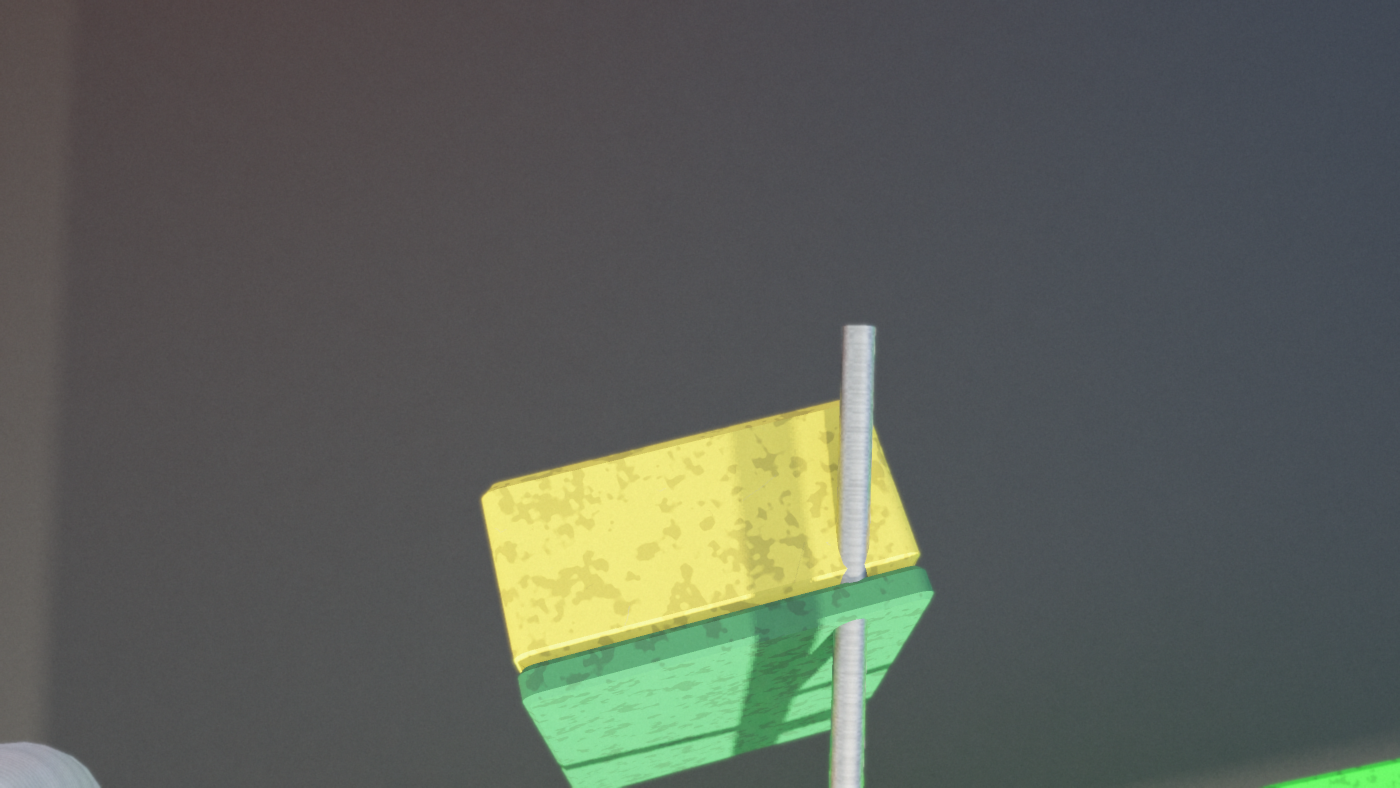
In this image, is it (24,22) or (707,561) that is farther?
(24,22)

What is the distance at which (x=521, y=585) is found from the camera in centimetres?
20.3

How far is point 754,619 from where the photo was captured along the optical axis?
20.0cm

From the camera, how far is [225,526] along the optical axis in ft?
4.634

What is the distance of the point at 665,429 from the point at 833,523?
1.269 m

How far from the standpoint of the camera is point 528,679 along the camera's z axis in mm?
196

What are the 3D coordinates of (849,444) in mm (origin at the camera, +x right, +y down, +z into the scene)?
(25, 9, 206)

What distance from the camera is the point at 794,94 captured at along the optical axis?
67.09 inches

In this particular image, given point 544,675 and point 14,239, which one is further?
point 14,239

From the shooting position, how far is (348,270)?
156.7 cm

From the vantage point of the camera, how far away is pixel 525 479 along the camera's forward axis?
0.695ft

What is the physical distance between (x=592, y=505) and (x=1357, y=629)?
4.647ft

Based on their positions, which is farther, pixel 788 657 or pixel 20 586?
pixel 20 586

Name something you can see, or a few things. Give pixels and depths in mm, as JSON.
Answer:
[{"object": "sponge", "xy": [694, 594], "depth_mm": 202}]

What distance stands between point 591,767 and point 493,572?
3.804 feet

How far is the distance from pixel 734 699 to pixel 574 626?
50 millimetres

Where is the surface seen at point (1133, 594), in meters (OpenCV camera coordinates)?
(0.495, 0.229, 1.392)

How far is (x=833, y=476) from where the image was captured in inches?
8.33
